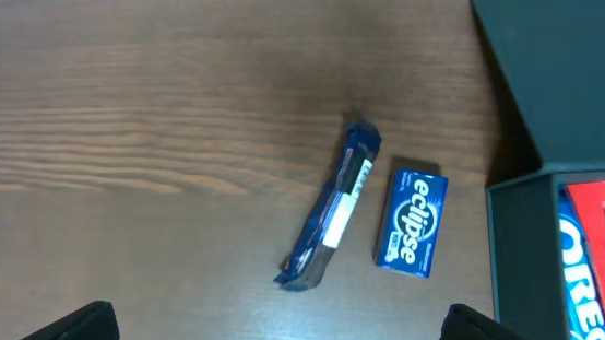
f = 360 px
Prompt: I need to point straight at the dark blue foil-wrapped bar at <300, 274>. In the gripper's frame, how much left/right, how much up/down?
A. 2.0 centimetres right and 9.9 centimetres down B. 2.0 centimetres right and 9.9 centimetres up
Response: A. 2.0 centimetres right and 9.9 centimetres down

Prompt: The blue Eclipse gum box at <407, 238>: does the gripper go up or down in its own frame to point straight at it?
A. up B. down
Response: B. down

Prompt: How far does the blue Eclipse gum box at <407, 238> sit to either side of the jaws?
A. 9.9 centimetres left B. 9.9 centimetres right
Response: B. 9.9 centimetres right

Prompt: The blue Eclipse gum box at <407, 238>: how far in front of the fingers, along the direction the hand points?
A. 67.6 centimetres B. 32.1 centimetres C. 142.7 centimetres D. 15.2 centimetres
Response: D. 15.2 centimetres

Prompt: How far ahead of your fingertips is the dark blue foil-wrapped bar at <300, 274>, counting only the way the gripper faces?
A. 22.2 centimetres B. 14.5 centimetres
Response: B. 14.5 centimetres

